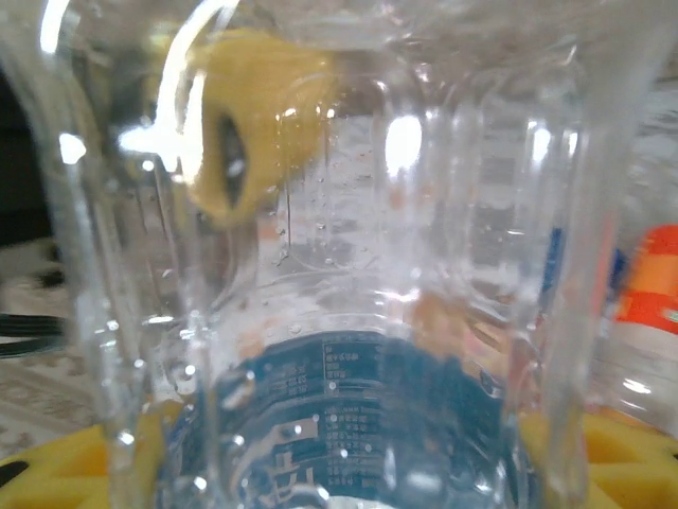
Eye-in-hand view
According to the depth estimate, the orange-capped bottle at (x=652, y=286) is 26.5 centimeters from the camera.
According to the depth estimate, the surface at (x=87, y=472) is 6.1 centimeters from the camera.
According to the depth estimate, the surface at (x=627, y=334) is 26.7 centimeters from the camera.
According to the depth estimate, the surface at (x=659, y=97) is 41.4 centimeters from the camera.
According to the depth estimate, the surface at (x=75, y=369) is 62.5 centimeters from the camera.
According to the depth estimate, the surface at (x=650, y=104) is 41.4 centimeters from the camera.
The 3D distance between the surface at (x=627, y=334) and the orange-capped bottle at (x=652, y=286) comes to 3.5 centimeters.
